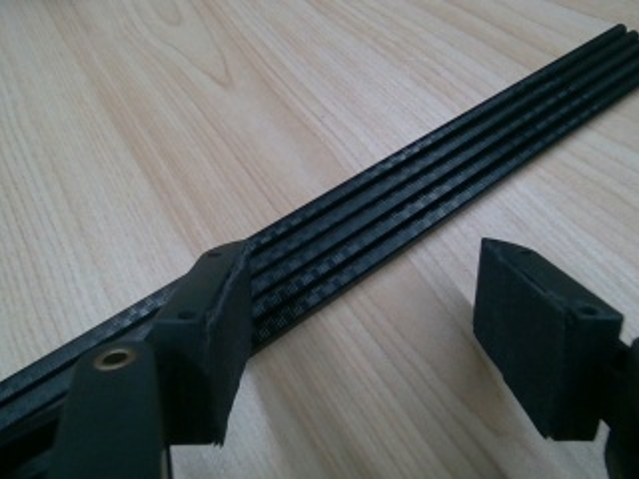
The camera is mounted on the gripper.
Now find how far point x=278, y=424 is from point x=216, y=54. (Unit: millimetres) 136
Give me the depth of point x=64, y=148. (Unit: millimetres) 153
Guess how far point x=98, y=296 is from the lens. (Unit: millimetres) 123
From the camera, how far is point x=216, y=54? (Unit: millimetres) 168
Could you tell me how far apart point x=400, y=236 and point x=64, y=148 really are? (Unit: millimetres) 121
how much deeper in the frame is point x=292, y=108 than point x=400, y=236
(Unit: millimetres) 31
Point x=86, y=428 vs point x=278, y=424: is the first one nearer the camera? Yes.
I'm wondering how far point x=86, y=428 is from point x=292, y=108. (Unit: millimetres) 119
